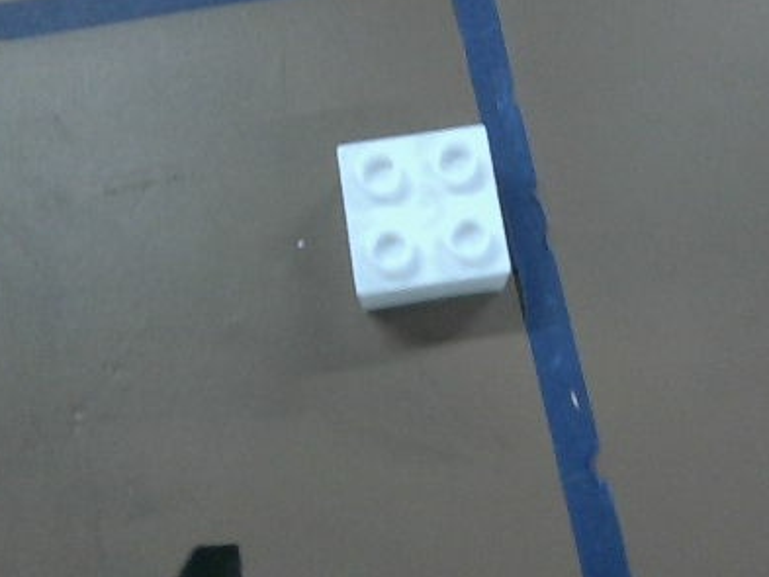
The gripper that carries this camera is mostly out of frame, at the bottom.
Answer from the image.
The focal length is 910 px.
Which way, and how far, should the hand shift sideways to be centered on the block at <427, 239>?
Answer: 1.6 cm to the left.
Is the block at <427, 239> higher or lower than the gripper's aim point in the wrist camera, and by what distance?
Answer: 5.3 cm up.
